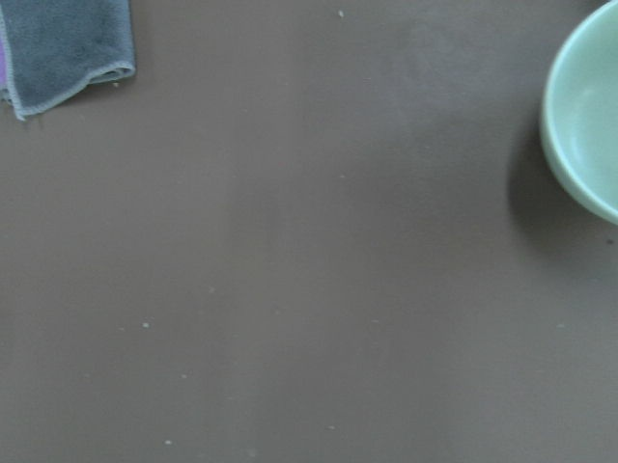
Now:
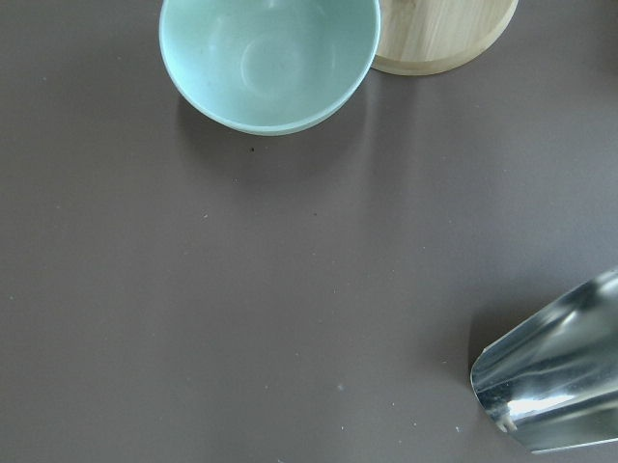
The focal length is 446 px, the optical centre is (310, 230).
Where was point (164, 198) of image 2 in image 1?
[506, 307]
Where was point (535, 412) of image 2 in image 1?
out of view
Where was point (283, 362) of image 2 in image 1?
out of view
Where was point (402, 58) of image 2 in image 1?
out of view
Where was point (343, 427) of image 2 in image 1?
out of view
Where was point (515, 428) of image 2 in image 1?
out of view
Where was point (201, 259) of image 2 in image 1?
[564, 380]
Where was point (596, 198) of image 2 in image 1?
out of view
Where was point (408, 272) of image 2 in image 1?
out of view
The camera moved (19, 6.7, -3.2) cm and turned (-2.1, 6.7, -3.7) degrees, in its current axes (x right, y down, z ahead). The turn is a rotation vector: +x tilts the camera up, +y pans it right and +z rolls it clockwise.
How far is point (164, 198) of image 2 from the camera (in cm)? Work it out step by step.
Same point in image 1: (506, 307)
Lens distortion: small
With the camera's turn undone = (506, 307) rotated by (2.1, -6.7, 3.7) degrees = (441, 298)
Shift in x = 441 − 164 = 277 px
Pixels from centre = 441 − 310 = 131 px
Depth = (focal length × move right − pixels from centre × move ahead) / shift = (446 × 19 − 131 × (-3.2)) / 277 = (8474 − (-419.2)) / 277 = 8893.2 / 277 = 32.1 cm
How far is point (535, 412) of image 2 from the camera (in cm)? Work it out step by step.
Same point in image 1: out of view, so can't triangulate
Depth by eye ≈ 27.4 cm
